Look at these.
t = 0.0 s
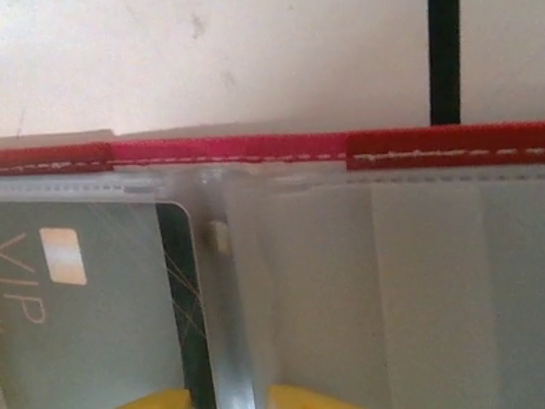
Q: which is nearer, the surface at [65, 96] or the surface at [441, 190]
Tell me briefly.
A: Looks like the surface at [441, 190].
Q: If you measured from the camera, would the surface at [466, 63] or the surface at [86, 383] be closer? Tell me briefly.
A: The surface at [466, 63], by the look of it.
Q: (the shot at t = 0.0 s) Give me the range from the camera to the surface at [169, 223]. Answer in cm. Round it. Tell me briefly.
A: 9 cm.
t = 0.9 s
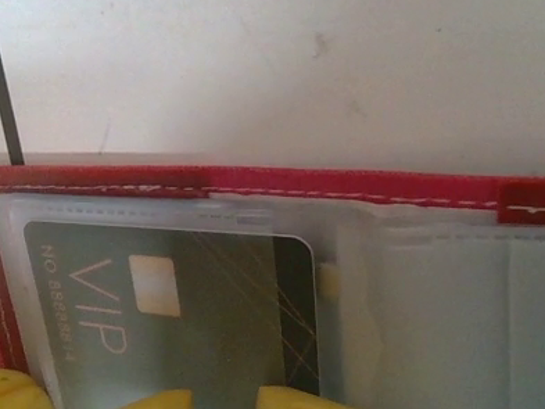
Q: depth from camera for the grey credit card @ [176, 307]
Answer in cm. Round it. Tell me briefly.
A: Estimated at 9 cm.
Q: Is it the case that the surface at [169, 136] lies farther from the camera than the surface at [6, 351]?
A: no
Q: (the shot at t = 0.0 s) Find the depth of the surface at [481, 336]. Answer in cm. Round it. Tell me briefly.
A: About 7 cm from the camera.
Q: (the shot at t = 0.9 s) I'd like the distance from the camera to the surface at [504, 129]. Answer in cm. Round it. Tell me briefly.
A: It's about 7 cm away.
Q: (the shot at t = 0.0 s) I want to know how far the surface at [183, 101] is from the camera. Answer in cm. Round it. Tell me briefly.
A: I'd say 9 cm.
